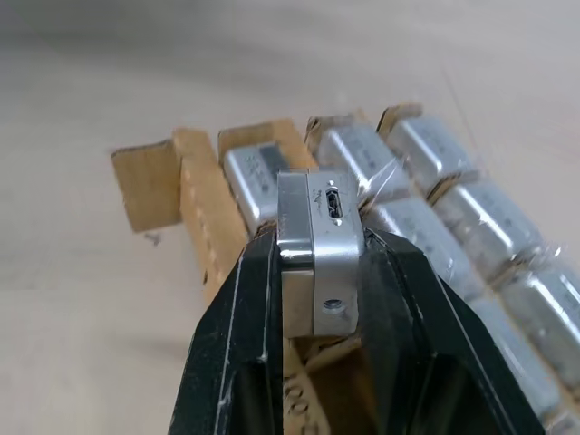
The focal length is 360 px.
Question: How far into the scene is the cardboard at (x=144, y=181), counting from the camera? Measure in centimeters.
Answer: 15.3 cm

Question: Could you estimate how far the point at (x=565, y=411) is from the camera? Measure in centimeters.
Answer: 11.6 cm

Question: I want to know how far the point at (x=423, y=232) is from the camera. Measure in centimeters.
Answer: 13.9 cm

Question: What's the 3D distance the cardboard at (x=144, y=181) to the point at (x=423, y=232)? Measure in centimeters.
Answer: 11.7 cm

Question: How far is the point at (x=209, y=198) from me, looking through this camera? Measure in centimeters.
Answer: 14.7 cm

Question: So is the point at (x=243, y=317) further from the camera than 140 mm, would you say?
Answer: no

